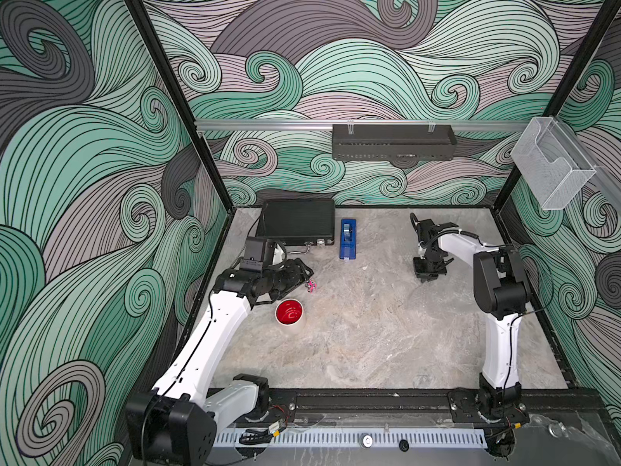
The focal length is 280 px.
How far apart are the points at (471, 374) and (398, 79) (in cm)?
90.3
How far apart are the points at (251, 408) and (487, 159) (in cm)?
111.6
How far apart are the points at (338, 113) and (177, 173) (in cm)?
56.8
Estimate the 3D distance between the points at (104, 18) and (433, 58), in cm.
82.8
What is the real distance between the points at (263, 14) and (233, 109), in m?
0.310
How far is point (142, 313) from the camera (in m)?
0.768
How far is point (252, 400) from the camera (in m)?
0.620
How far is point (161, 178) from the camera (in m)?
0.841
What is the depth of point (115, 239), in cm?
68.0
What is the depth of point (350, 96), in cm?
89.8
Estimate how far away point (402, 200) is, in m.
1.254
